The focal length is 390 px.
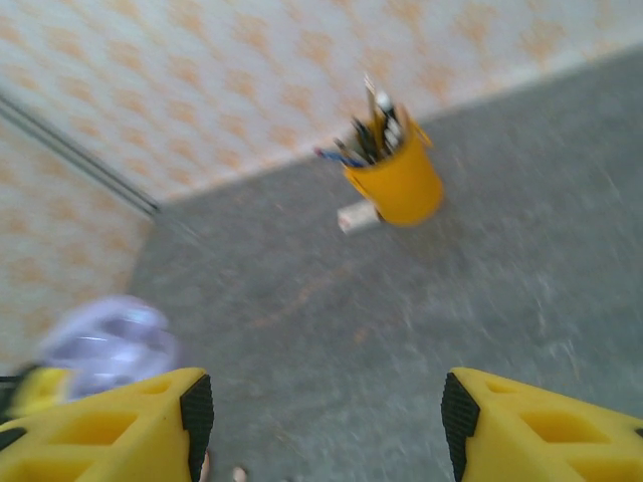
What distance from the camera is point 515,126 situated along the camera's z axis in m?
0.516

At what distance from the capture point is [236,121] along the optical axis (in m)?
0.715

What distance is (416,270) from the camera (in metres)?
0.478

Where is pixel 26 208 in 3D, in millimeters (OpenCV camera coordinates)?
(-569, -56, 740)

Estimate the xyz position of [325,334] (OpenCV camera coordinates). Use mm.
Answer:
(-1, 123, 498)

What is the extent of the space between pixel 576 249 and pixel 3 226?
89.1 centimetres

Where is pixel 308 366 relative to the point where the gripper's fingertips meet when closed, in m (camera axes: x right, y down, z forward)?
(-0.021, 0.124, 0.392)

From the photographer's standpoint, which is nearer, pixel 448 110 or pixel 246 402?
pixel 246 402

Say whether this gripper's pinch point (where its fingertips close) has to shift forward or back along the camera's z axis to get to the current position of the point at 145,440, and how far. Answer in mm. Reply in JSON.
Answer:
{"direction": "back", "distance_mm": 32}

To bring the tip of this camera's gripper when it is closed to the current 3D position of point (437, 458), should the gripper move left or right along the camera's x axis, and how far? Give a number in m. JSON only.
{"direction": "right", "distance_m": 0.104}

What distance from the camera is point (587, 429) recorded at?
0.213 feet

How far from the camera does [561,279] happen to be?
38.9 cm

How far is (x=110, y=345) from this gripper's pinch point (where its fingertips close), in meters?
0.106

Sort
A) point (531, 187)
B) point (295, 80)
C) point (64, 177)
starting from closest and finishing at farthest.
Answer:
point (531, 187)
point (295, 80)
point (64, 177)

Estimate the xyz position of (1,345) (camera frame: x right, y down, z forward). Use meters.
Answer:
(-0.556, 0.186, 0.668)

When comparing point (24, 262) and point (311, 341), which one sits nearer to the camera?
point (311, 341)

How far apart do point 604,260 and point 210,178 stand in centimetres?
72.8

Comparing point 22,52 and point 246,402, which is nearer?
point 246,402

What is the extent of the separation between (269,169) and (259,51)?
0.224 metres

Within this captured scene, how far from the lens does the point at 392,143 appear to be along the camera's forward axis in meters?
0.440

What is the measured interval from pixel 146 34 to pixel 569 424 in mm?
702

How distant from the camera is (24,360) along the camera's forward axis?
2.268 ft

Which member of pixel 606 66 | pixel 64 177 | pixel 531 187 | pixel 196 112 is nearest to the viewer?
pixel 531 187

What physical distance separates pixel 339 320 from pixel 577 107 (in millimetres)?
398

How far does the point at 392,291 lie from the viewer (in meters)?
0.481

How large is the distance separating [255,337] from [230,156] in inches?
15.81

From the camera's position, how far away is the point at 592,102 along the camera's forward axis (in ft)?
1.563
